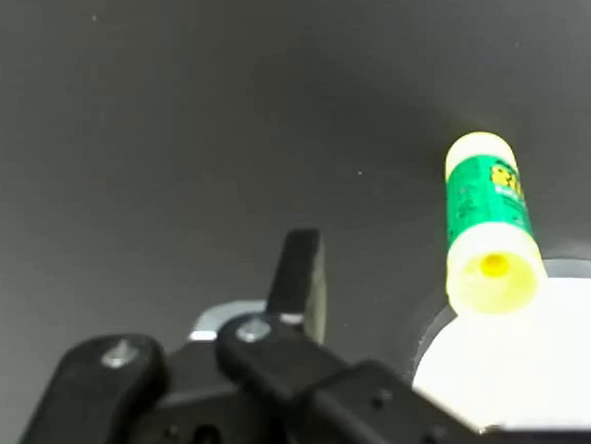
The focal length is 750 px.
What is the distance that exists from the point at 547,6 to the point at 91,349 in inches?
9.85

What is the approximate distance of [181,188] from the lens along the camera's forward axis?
36.2 cm

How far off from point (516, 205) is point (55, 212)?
0.751ft

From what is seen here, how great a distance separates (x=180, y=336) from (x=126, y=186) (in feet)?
0.277

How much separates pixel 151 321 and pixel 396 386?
1.034ft

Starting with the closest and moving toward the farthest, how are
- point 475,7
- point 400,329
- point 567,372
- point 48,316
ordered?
point 475,7 → point 567,372 → point 400,329 → point 48,316

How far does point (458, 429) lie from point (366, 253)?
0.273 meters

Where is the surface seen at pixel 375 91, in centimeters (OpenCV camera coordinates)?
(3.5, -5.7, 32.5)

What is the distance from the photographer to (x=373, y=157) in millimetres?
338

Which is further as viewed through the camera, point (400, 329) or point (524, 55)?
point (400, 329)

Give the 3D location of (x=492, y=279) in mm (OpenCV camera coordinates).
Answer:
(62, 18, 231)

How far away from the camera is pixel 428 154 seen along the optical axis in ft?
1.092

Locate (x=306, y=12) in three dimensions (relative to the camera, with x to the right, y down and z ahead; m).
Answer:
(0.005, -0.089, 0.317)

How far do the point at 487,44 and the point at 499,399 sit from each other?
170mm

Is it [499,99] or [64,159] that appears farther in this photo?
[64,159]

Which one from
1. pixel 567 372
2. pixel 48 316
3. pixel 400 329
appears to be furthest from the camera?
pixel 48 316

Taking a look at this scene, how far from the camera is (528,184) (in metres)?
0.330

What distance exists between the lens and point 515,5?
299 mm

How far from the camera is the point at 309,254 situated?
144 mm

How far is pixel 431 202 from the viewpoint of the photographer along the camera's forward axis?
34.2cm

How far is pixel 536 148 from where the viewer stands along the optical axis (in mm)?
322

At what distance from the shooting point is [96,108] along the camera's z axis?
1.158 feet

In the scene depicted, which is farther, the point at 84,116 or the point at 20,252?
the point at 20,252
